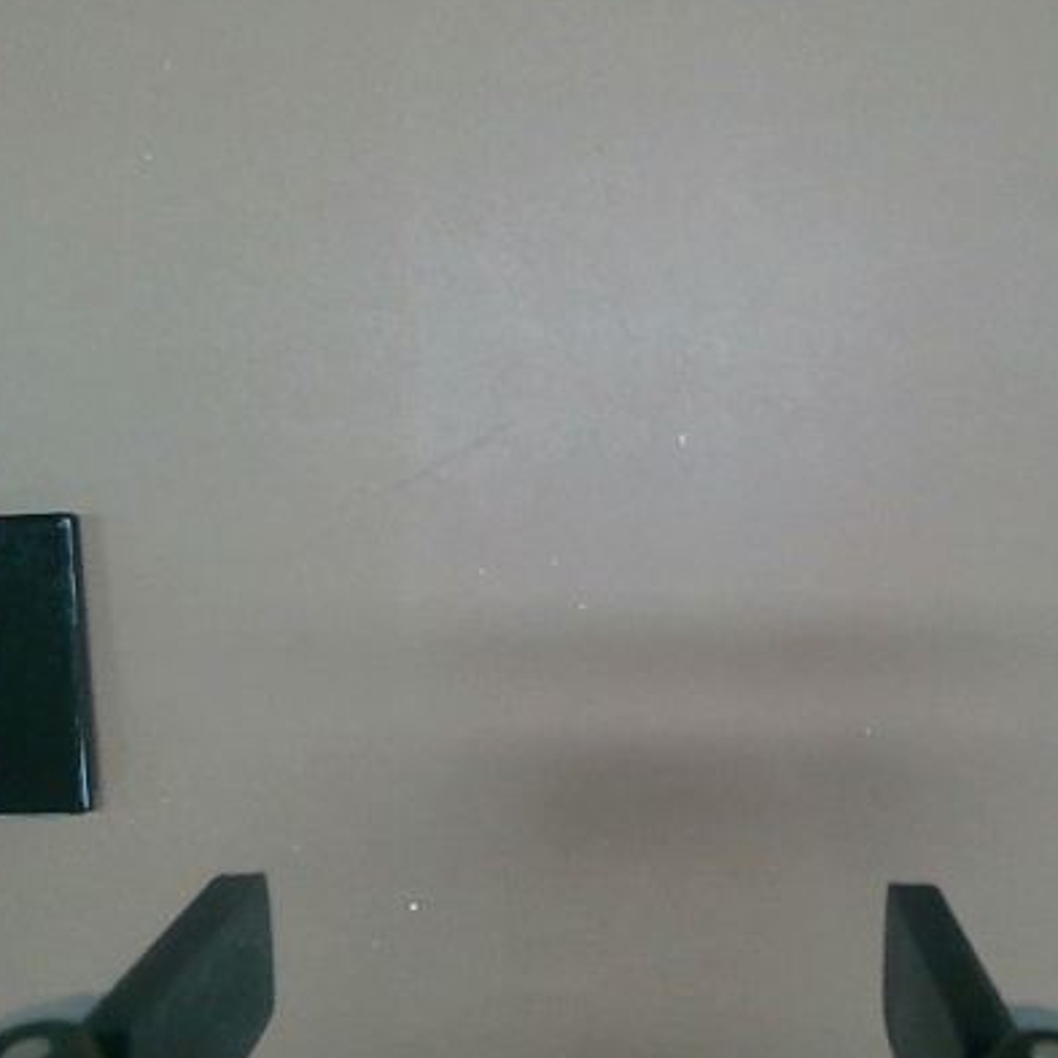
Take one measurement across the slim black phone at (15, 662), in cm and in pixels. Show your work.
Real span ≈ 15.7 cm
Edges: (6, 517), (25, 815)
Span in the image = sqrt((25 - 6)^2 + (815 - 517)^2) = 299 px
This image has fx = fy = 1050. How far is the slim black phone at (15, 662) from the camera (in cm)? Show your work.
Depth = focal length * real span / span in the image = 1050 * 15.7 / 299 = 55.1 cm
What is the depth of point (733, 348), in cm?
53.4
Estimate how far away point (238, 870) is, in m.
0.551
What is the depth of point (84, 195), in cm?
52.9
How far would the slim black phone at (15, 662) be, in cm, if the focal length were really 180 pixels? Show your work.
Depth = focal length * real span / span in the image = 180 * 15.7 / 299 = 9.5 cm
